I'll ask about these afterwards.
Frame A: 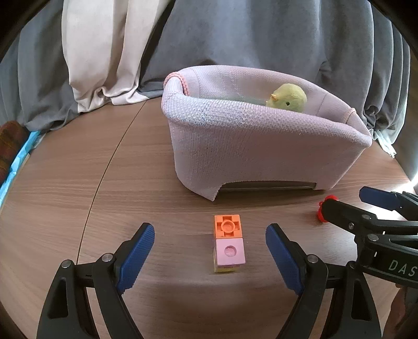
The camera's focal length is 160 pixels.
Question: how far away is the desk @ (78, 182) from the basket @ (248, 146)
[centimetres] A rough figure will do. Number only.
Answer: 24

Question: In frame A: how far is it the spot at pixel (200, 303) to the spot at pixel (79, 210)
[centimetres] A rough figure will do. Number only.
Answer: 18

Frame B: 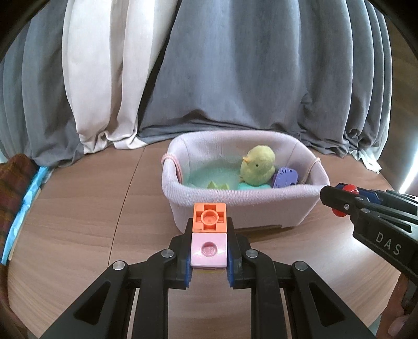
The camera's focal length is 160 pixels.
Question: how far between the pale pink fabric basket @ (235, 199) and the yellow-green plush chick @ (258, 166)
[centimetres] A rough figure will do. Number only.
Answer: 9

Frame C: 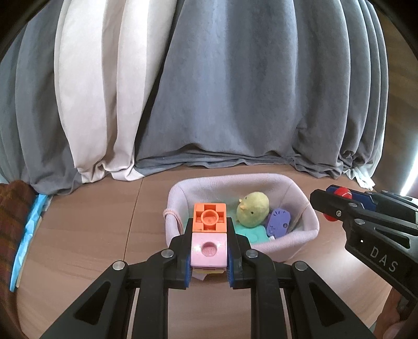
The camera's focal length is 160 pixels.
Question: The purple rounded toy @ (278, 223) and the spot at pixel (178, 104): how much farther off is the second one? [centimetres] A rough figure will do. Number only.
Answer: 7

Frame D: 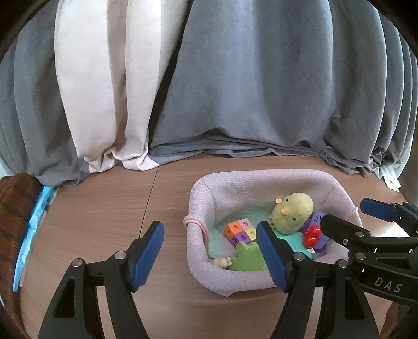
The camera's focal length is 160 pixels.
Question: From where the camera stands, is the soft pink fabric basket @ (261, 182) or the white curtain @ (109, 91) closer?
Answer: soft pink fabric basket

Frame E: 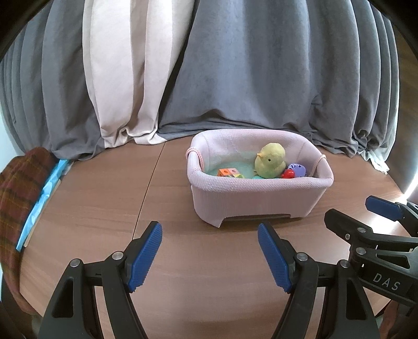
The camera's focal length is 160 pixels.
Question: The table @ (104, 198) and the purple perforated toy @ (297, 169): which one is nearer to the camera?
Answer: purple perforated toy

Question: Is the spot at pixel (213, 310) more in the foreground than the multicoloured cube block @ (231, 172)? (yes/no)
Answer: Yes

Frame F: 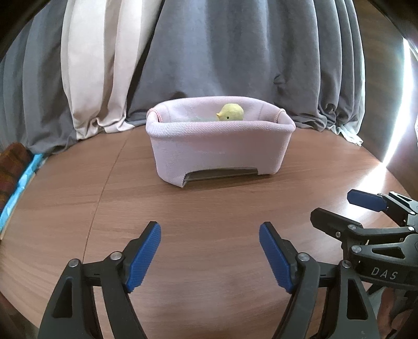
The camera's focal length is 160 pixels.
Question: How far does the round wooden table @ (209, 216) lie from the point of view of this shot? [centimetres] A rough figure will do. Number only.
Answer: 22

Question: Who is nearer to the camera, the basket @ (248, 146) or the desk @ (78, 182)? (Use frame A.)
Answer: basket

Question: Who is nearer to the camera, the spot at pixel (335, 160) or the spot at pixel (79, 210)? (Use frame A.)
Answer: spot at pixel (335, 160)

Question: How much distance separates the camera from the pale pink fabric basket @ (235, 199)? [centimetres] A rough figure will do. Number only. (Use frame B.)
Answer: 17

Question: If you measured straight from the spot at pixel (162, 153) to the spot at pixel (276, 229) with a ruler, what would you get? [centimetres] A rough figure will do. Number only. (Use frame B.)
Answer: 34

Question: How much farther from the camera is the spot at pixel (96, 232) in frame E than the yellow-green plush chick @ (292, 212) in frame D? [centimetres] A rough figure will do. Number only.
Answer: 7

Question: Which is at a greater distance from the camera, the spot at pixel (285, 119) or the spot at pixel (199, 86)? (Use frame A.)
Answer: spot at pixel (199, 86)

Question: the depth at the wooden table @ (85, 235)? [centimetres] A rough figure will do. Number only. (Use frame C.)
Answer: 29

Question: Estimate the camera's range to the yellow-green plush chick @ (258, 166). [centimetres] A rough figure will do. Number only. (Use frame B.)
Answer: 24

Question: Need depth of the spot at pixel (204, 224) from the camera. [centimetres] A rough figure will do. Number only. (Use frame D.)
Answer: 17

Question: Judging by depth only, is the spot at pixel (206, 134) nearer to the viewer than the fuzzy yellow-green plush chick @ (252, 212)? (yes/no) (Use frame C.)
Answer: No

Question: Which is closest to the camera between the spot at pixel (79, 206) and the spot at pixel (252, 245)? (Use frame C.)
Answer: spot at pixel (252, 245)

